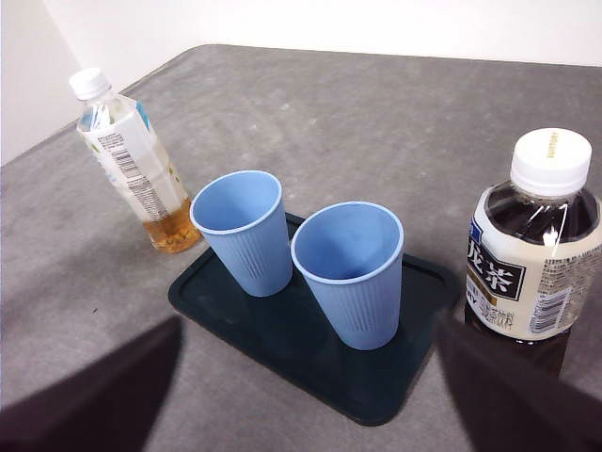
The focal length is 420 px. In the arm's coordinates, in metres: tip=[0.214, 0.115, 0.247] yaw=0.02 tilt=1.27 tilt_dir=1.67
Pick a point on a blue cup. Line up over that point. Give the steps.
Blue cup: at (237, 211)
Where the gripper would land: below the picture
Offset right in the picture ≈ -0.100 m
Offset up in the picture ≈ 0.242 m
Picture right, in the arm's axes = (cos(yaw), sin(yaw)) = (cos(0.02), sin(0.02)) = (1.000, 0.020)
Picture up, in the arm's axes = (-sin(yaw), cos(yaw)) = (-0.020, 1.000)
Move = offset right · picture right + offset up · picture up = -0.100 · (1.000, 0.020) + 0.242 · (-0.020, 1.000) = (-0.105, 0.240) m
Target = tip + move = (0.214, 0.115) + (-0.105, 0.240) = (0.109, 0.355) m
Distance to move = √((-0.105)² + 0.240²) = 0.262 m
Lined up before the move (within 0.02 m)? 0.262 ≥ 0.02, so no
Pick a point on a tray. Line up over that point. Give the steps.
Tray: at (283, 330)
Where the gripper would land: below the picture
Offset right in the picture ≈ -0.075 m
Offset up in the picture ≈ 0.164 m
Picture right, in the arm's axes = (cos(yaw), sin(yaw)) = (cos(0.02), sin(0.02)) = (1.000, 0.020)
Picture up, in the arm's axes = (-sin(yaw), cos(yaw)) = (-0.020, 1.000)
Move = offset right · picture right + offset up · picture up = -0.075 · (1.000, 0.020) + 0.164 · (-0.020, 1.000) = (-0.078, 0.163) m
Target = tip + move = (0.214, 0.115) + (-0.078, 0.163) = (0.136, 0.278) m
Distance to move = √((-0.078)² + 0.163²) = 0.181 m
Lined up before the move (within 0.02 m)? 0.181 ≥ 0.02, so no
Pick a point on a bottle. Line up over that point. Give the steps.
Bottle: at (114, 126)
Where the gripper would land: below the picture
Offset right in the picture ≈ -0.188 m
Offset up in the picture ≈ 0.275 m
Picture right, in the arm's axes = (cos(yaw), sin(yaw)) = (cos(0.02), sin(0.02)) = (1.000, 0.020)
Picture up, in the arm's axes = (-sin(yaw), cos(yaw)) = (-0.020, 1.000)
Move = offset right · picture right + offset up · picture up = -0.188 · (1.000, 0.020) + 0.275 · (-0.020, 1.000) = (-0.194, 0.271) m
Target = tip + move = (0.214, 0.115) + (-0.194, 0.271) = (0.020, 0.386) m
Distance to move = √((-0.194)² + 0.271²) = 0.333 m
Lined up before the move (within 0.02 m)? 0.333 ≥ 0.02, so no
